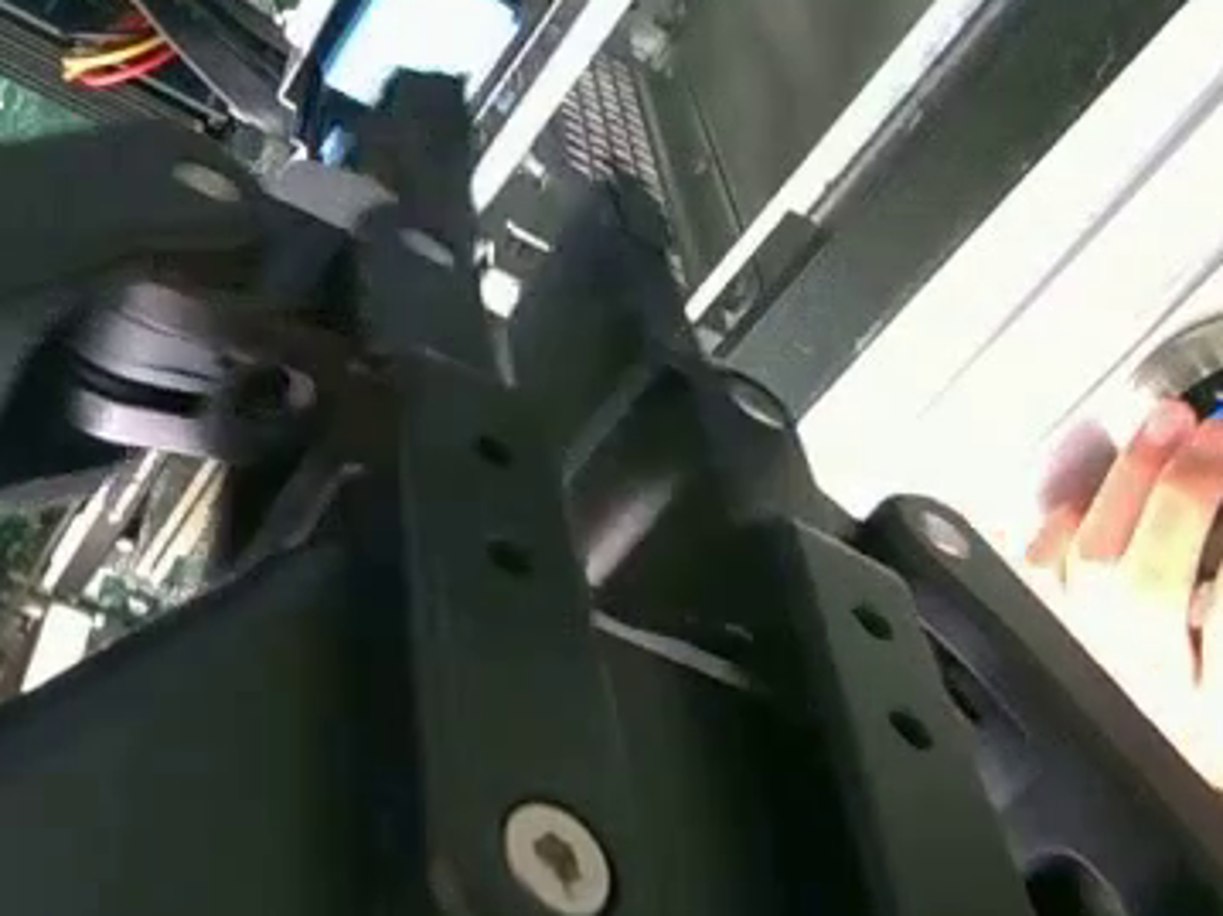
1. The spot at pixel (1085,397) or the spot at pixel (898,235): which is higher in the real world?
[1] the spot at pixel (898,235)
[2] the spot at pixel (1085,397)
[1] the spot at pixel (898,235)
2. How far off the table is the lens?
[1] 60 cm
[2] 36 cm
[2] 36 cm
